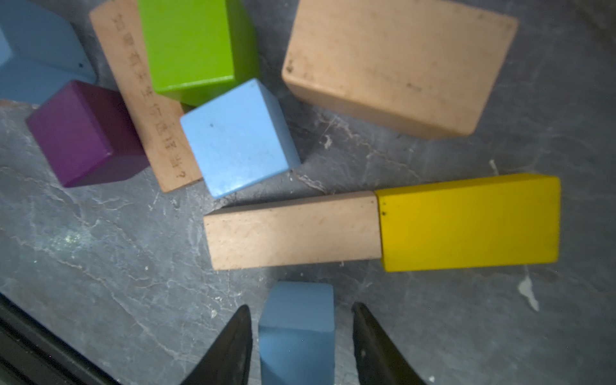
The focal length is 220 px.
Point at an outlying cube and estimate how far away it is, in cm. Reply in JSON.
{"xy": [82, 129], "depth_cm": 8.1}
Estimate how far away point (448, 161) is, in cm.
9.1
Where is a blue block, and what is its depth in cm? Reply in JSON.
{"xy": [236, 130], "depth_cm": 7.1}
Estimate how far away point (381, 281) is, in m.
0.10
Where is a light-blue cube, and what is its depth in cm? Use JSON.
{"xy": [296, 322], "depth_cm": 8.4}
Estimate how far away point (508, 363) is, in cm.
10.2
